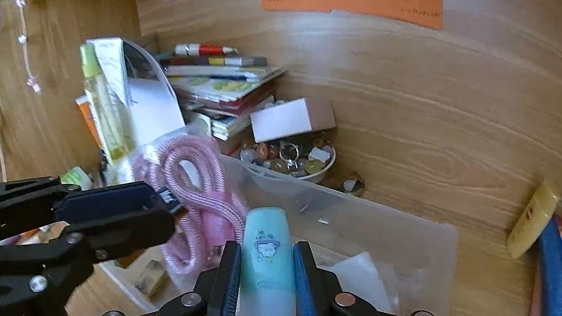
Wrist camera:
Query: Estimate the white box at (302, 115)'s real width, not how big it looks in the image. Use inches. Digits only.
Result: 1.3
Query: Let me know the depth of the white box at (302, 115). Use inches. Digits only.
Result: 9.8
